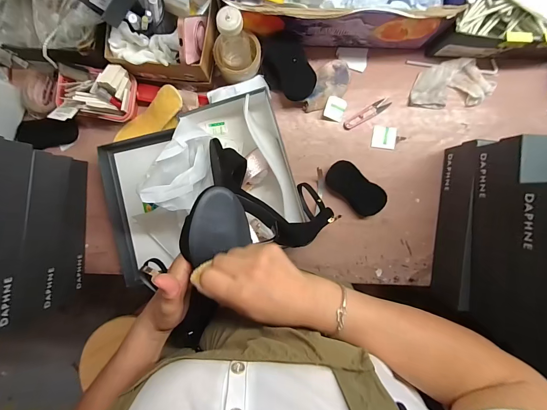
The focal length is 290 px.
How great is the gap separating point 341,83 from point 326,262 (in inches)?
14.69

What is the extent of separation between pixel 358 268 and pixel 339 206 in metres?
0.133

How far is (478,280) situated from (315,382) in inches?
16.23

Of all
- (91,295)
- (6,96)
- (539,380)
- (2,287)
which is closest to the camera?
(539,380)

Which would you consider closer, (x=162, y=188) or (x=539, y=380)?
(x=539, y=380)

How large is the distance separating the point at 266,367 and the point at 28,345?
1.617 meters

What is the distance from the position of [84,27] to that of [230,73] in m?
0.273

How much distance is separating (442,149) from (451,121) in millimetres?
62

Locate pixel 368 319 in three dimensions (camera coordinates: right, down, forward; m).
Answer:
(0.095, 0.116, 0.319)

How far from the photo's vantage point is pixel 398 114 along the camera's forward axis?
0.631 metres

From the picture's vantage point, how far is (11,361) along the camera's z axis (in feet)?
4.150

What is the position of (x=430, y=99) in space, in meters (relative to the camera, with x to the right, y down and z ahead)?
(0.309, -0.212, 0.614)

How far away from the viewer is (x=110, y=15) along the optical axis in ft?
1.447

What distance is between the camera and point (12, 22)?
512 mm

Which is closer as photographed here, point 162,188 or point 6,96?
point 162,188

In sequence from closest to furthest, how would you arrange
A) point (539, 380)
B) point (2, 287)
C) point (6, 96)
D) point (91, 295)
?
1. point (539, 380)
2. point (2, 287)
3. point (6, 96)
4. point (91, 295)

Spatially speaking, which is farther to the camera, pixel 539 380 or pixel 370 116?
pixel 370 116

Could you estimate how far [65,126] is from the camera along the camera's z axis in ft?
1.982

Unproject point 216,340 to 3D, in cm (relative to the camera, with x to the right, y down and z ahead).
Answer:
(-7.0, 16.0, 35.2)

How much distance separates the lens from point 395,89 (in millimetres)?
627

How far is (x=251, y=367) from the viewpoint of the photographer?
0.260 meters

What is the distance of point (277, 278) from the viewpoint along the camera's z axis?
0.310 metres

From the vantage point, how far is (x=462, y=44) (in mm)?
572
